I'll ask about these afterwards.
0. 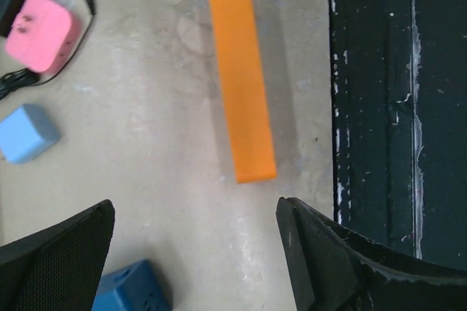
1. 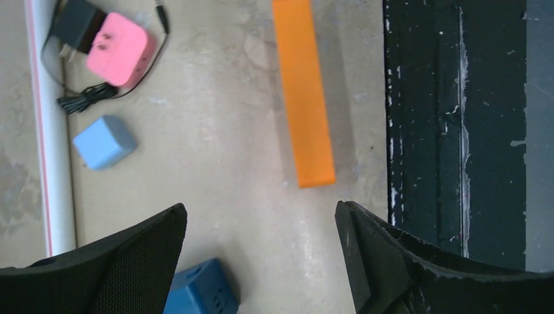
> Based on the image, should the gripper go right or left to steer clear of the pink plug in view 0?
Right
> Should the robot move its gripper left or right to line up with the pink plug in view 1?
Left
